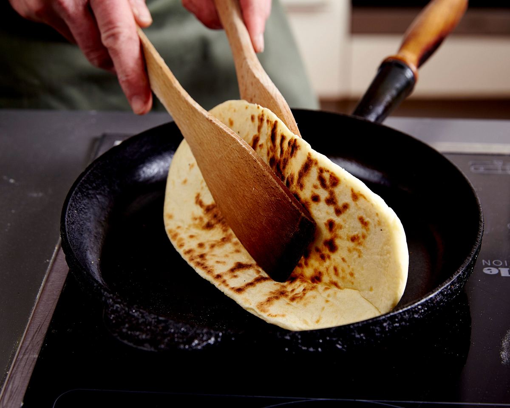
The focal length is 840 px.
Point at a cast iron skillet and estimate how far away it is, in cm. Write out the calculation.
Position in the image: (205, 312)
Edges: (67, 257), (480, 217)
Apparent span = √((480 - 67)² + (257 - 217)²) = 415 px
Physical span ≈ 29.8 cm
Distance from the camera = focal length × physical span / apparent span = 840 × 29.8 / 415 = 60.3 cm
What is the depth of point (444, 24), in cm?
71.0
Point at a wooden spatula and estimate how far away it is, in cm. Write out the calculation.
Position in the image: (236, 177)
Edges: (138, 28), (297, 261)
Apparent span = √((297 - 138)² + (261 - 28)²) = 282 px
Physical span ≈ 19.3 cm
Distance from the camera = focal length × physical span / apparent span = 840 × 19.3 / 282 = 57.5 cm
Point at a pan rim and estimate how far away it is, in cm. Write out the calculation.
Position in the image: (360, 323)
Edges: (60, 219), (477, 253)
Apparent span = √((477 - 60)² + (253 - 219)²) = 418 px
Physical span ≈ 25.2 cm
Distance from the camera = focal length × physical span / apparent span = 840 × 25.2 / 418 = 50.6 cm
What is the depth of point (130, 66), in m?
0.653
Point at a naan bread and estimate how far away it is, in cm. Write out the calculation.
Position in the image: (333, 255)
Edges: (171, 161), (400, 296)
Apparent span = √((400 - 171)² + (296 - 161)²) = 266 px
Physical span ≈ 17.4 cm
Distance from the camera = focal length × physical span / apparent span = 840 × 17.4 / 266 = 54.9 cm
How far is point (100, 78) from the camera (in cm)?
89.1
